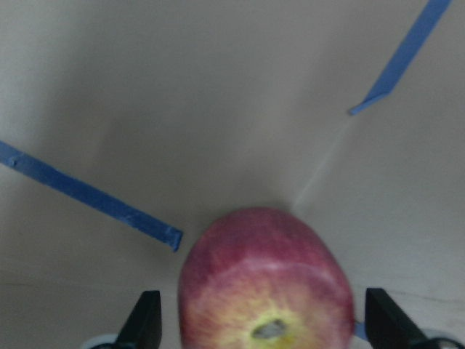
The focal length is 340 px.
Straight-line range from the fingertips to the red apple at (264, 285): 5 cm.
